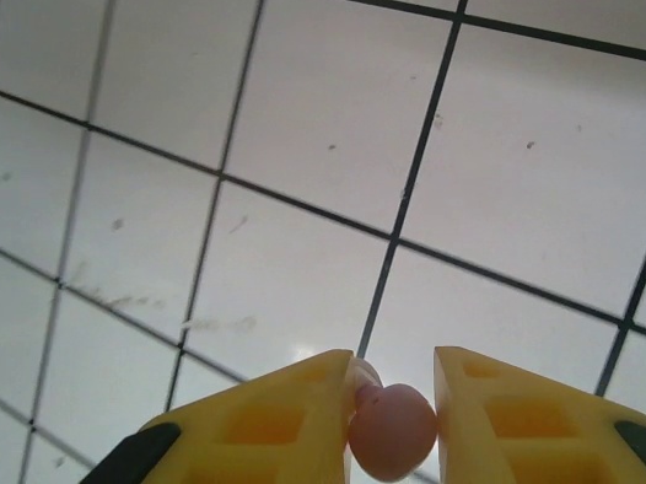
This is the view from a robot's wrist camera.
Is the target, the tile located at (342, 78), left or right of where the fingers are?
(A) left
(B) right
A
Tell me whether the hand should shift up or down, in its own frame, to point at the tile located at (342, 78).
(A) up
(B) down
A
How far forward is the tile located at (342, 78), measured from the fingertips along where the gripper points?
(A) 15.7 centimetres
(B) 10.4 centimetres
A
